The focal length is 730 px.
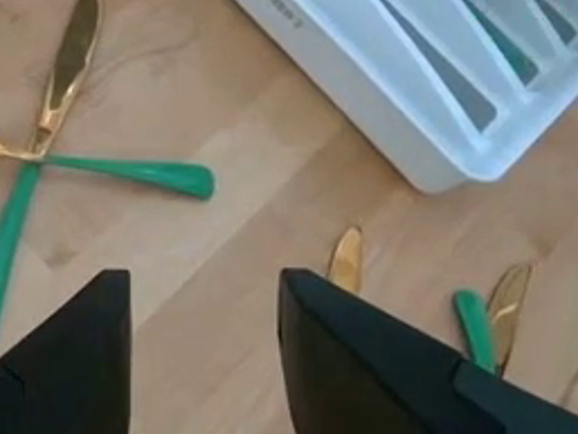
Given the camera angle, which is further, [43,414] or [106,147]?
[106,147]

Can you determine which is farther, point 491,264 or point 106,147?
point 491,264

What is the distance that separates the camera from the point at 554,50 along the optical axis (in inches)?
20.94

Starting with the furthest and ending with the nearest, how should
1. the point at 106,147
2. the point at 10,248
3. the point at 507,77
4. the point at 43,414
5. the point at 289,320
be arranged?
the point at 507,77
the point at 106,147
the point at 10,248
the point at 289,320
the point at 43,414

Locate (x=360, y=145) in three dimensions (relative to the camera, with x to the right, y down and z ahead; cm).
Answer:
(4.0, -4.3, 45.2)

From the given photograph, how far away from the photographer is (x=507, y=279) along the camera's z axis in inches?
17.96

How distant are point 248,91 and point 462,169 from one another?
0.125m

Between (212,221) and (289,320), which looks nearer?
(289,320)

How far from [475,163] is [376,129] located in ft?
0.184

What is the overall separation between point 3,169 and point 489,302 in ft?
0.920

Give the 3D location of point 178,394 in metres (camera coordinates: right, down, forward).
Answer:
(-0.053, 0.084, 0.348)

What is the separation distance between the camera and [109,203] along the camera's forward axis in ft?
1.208

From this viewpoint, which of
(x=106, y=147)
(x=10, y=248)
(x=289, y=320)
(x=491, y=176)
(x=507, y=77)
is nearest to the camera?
(x=289, y=320)

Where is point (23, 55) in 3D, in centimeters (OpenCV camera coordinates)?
(-14.5, -8.9, 37.8)

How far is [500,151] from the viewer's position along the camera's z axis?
17.43 inches

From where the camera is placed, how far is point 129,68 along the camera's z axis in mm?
404

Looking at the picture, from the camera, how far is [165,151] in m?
0.393

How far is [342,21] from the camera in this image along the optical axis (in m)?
0.460

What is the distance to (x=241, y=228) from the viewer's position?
39.6cm

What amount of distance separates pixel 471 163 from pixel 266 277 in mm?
130

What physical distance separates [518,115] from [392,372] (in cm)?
43.2

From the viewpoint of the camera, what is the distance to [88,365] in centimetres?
7.2

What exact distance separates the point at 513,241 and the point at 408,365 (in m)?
0.412
